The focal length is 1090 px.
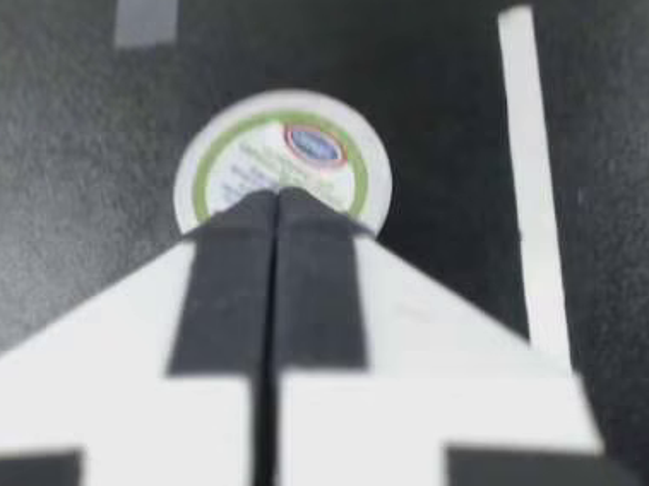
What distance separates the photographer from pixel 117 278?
11.18 inches

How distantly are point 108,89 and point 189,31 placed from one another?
2.9 cm

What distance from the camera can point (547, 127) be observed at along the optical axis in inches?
11.43

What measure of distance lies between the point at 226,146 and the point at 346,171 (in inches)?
1.09

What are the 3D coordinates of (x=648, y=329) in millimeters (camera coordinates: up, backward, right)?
(-21, -264, 77)

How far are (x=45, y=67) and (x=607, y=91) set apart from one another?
0.16 m

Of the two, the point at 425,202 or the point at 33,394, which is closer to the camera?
the point at 33,394

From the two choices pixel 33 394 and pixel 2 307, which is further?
pixel 2 307

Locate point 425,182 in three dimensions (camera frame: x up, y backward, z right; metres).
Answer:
(0.016, -0.287, 0.026)

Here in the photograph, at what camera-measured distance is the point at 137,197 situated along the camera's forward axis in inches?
11.58

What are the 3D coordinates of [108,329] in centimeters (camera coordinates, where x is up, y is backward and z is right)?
(-0.6, -8.0, -1.6)

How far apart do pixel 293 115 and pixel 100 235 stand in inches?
2.86

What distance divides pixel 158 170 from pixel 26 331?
5.6cm

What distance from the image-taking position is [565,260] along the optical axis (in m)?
0.27

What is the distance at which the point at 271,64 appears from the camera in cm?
30.7

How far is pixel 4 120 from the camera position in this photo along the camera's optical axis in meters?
0.31

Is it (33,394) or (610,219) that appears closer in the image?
(33,394)

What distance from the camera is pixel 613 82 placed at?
0.963 ft

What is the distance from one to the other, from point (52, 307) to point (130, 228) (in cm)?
2.9

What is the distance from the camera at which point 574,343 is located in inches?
10.43

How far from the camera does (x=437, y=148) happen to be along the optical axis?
11.44 inches
